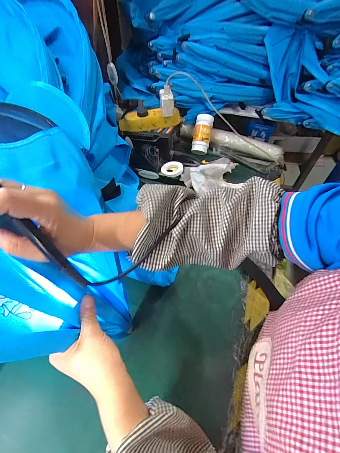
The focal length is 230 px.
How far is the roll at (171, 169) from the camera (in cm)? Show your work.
Endpoints: (160, 169), (183, 169)
Physical size ≈ 6.4 cm
Size in the image = 183 - 160 = 23 px
Distance from the camera = focal length * physical size / size in the image = 230 * 6.4 / 23 = 64.0 cm
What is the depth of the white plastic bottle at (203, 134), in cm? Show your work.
Endpoints: (205, 113), (198, 154)
Physical size ≈ 12.4 cm
Size in the image = sqrt((205 - 198)^2 + (154 - 113)^2) = 42 px
Distance from the camera = focal length * physical size / size in the image = 230 * 12.4 / 42 = 67.9 cm
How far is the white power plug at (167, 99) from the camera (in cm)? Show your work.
Endpoints: (165, 84), (168, 117)
Physical size ≈ 8.5 cm
Size in the image = sqrt((168 - 165)^2 + (117 - 84)^2) = 33 px
Distance from the camera = focal length * physical size / size in the image = 230 * 8.5 / 33 = 59.2 cm
